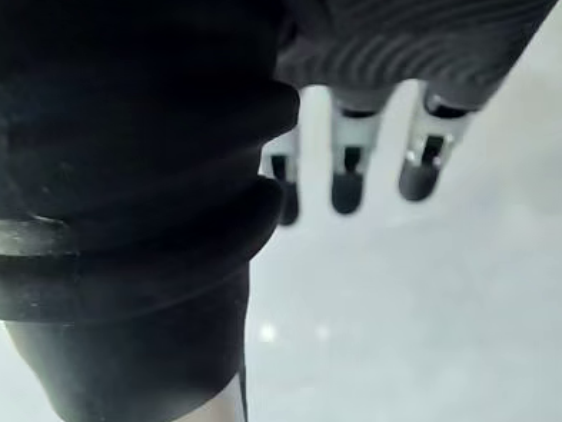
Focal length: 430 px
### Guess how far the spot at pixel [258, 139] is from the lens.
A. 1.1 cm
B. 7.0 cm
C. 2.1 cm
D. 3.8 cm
B

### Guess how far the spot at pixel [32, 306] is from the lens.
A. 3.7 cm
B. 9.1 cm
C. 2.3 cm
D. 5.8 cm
D

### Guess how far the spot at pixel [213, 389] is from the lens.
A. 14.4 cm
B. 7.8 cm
B

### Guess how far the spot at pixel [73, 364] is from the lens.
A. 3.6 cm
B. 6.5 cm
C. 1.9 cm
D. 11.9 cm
B

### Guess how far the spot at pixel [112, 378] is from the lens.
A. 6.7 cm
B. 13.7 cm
A

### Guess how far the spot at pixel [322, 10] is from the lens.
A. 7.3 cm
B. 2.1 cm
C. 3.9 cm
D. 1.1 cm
A

